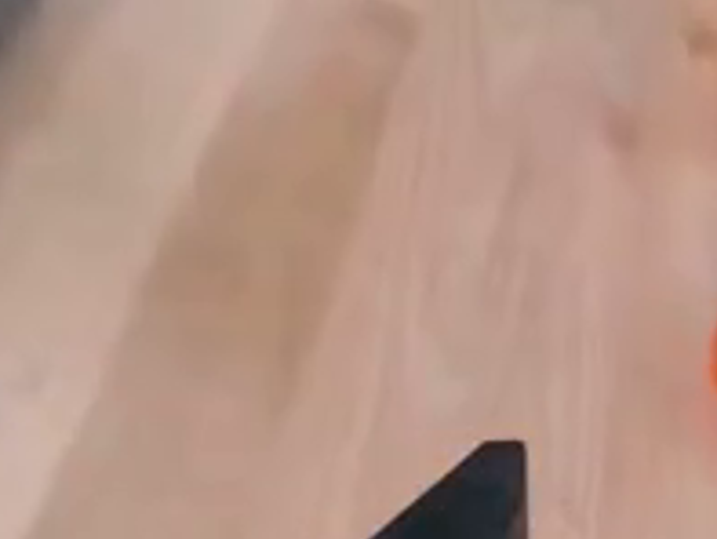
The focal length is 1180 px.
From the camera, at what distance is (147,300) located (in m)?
0.33

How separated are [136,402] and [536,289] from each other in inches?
5.23

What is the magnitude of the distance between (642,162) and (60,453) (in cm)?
23.5

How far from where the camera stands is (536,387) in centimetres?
35.4

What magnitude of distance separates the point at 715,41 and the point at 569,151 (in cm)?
11.7

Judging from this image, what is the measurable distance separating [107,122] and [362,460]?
4.98 inches

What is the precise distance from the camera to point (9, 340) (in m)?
0.31

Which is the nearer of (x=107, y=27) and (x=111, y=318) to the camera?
(x=111, y=318)

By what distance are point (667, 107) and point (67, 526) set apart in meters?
0.28

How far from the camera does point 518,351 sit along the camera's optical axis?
35.9cm

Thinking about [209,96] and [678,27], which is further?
[678,27]

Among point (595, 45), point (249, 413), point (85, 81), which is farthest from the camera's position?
point (595, 45)

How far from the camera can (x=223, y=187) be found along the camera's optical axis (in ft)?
1.19

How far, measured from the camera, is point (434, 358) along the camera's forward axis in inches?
13.69

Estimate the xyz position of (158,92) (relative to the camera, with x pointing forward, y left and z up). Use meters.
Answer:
(0.374, 0.059, 0.054)

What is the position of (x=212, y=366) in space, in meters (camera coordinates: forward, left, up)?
(0.325, 0.037, -0.026)

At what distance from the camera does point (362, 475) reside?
1.046 ft

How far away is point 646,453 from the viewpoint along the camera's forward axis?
0.35 m

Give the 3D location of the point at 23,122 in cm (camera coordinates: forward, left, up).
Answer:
(35.2, 9.3, 4.2)

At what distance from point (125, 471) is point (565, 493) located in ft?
0.40

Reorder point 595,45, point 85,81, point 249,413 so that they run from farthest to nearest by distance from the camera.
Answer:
point 595,45 > point 85,81 > point 249,413

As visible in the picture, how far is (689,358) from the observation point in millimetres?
379

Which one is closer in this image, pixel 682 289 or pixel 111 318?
pixel 111 318
